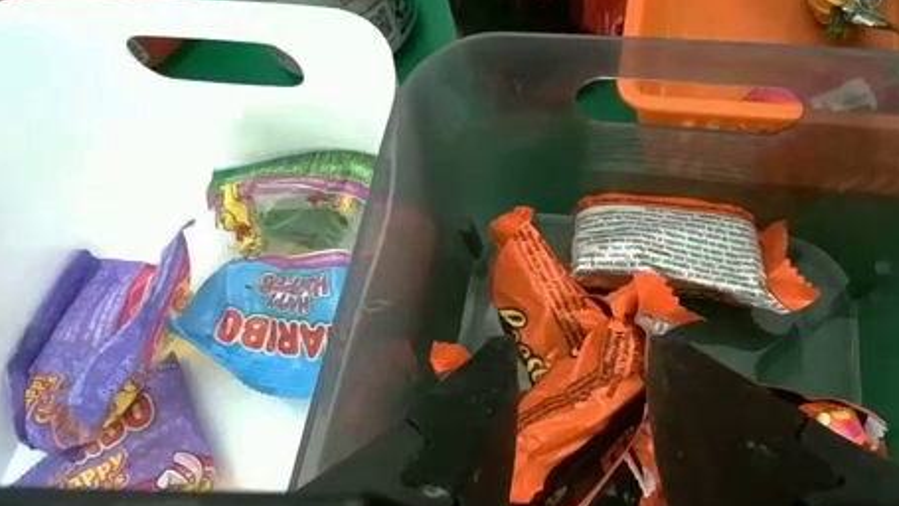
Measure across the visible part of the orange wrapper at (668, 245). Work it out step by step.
True size: about 6.3 cm
Endpoints: (573, 233), (788, 262)
Size in the image = sqrt((788 - 573)^2 + (262 - 233)^2) = 217 px
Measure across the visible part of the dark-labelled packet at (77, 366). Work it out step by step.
True size: about 6.5 cm
Endpoints: (35, 448), (132, 262)
Size in the image = sqrt((132 - 35)^2 + (448 - 262)^2) = 210 px
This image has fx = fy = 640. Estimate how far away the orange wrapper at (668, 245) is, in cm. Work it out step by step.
Distance = focal length * true size / size in the image = 640 * 6.3 / 217 = 18.6 cm
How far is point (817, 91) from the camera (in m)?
0.153
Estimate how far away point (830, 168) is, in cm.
17.5
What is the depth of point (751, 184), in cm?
19.0
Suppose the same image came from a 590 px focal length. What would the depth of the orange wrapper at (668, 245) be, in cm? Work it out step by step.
Distance = focal length * true size / size in the image = 590 * 6.3 / 217 = 17.1 cm
